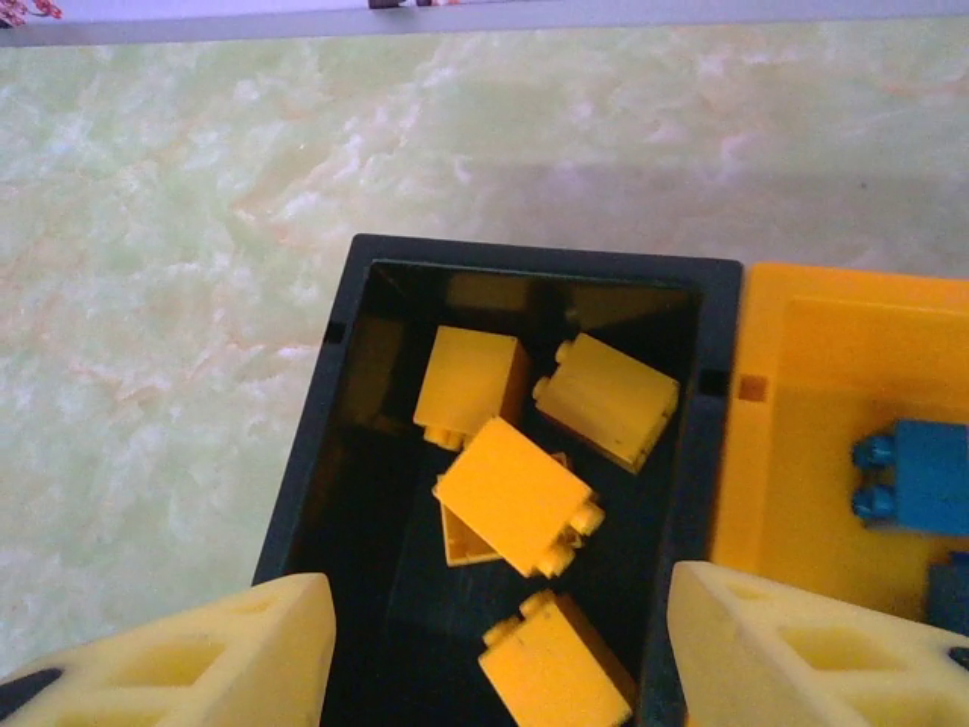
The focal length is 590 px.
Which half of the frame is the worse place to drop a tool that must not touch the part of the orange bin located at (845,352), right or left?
Right

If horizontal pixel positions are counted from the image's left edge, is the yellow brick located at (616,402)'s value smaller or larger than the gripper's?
Larger

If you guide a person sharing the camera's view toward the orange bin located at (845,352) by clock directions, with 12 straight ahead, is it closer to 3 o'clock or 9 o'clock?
3 o'clock

